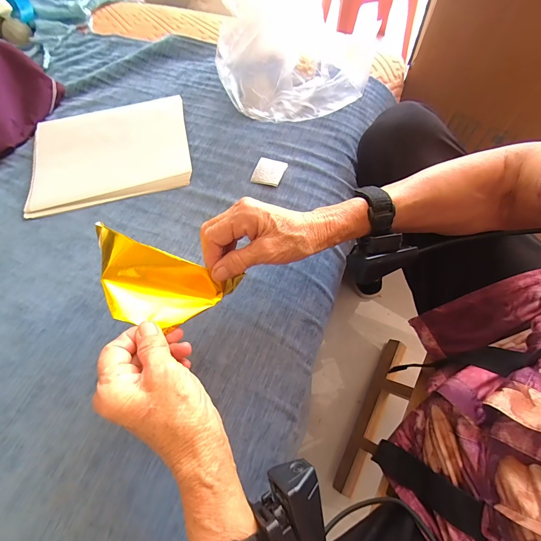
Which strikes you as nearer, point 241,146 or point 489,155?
point 489,155

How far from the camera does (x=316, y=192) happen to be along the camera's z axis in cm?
40.9

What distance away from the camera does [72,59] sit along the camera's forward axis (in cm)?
58.5

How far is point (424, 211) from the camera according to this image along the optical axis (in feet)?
0.996

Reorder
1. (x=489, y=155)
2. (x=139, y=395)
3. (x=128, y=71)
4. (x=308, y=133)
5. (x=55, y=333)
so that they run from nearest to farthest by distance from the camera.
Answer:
(x=139, y=395), (x=489, y=155), (x=55, y=333), (x=308, y=133), (x=128, y=71)

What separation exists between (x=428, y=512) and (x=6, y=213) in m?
0.662

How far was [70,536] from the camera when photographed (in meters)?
0.269

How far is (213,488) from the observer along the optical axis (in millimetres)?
196

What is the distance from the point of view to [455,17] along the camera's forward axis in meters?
0.546

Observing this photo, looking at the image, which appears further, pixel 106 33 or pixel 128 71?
pixel 106 33

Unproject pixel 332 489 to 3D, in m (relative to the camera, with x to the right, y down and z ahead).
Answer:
(0.126, 0.442, 0.592)

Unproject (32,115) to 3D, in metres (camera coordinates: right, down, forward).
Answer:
(-0.416, -0.270, 0.512)

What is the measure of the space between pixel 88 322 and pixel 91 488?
0.174 metres

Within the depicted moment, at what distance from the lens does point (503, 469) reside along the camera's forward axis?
20.2 centimetres

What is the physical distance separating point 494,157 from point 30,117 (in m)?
0.698

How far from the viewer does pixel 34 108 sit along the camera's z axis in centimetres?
51.3

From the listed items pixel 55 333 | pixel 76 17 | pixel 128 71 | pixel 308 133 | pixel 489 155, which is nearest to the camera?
pixel 489 155

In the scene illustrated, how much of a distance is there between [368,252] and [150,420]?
0.238 meters

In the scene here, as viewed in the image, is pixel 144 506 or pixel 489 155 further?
pixel 489 155

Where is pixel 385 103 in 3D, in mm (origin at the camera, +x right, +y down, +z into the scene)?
(195, -283, 498)

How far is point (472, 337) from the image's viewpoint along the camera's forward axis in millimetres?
348

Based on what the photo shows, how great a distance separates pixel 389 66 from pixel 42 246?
0.645 meters

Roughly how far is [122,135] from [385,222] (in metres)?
0.446
